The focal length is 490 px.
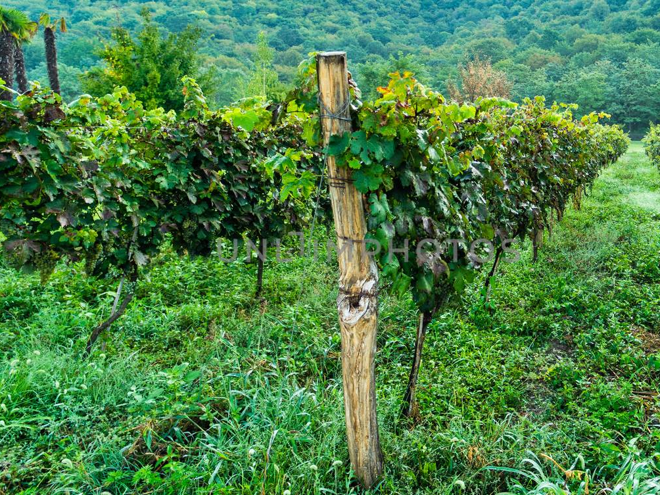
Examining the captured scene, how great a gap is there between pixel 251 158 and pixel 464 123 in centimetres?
238

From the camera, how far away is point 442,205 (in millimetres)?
2621

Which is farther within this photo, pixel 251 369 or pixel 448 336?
pixel 448 336

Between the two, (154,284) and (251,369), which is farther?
(154,284)

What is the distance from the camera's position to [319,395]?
11.1 ft

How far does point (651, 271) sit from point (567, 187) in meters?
1.92

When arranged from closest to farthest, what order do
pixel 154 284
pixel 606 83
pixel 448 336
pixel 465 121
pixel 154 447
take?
1. pixel 154 447
2. pixel 465 121
3. pixel 448 336
4. pixel 154 284
5. pixel 606 83

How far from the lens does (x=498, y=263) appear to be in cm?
647

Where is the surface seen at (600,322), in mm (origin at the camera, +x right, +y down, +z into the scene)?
(2599, 719, 4535)

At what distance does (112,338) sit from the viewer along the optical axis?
4.50m

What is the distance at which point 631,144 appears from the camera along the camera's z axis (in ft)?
132

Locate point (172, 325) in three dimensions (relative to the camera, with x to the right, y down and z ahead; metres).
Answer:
(-1.46, 0.73, 4.73)

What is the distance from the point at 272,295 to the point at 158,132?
2.05m

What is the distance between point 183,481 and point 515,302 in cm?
382

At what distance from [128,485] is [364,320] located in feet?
5.19

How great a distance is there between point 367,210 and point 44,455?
7.57ft

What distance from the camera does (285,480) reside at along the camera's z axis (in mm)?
2601

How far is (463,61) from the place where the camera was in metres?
45.1

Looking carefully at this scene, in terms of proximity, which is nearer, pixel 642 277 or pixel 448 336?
pixel 448 336

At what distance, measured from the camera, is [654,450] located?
2745 mm

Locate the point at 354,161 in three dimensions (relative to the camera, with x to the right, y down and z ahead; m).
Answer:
(0.11, -0.36, 2.08)

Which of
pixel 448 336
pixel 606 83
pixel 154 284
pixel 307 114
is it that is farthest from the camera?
pixel 606 83

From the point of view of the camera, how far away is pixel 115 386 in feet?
11.6
